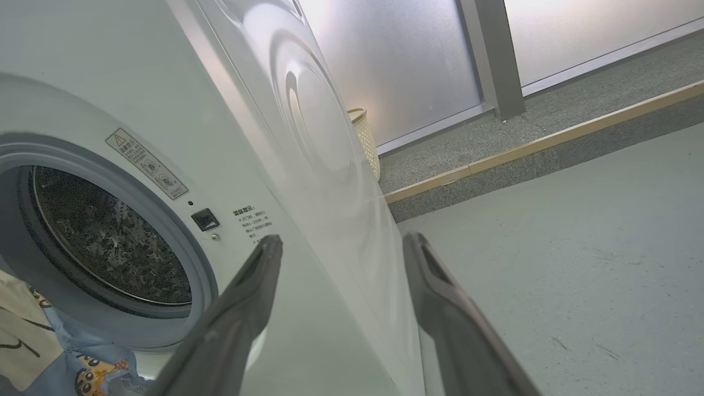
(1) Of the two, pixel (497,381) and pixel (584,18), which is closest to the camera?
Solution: pixel (497,381)
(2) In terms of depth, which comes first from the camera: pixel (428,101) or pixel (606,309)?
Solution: pixel (606,309)
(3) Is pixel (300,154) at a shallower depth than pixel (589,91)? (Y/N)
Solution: Y
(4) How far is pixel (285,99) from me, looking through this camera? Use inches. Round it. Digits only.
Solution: 14
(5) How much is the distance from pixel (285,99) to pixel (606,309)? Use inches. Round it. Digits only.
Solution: 25
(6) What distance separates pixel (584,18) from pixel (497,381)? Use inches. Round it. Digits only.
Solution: 54
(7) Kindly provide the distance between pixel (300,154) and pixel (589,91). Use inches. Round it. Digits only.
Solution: 43
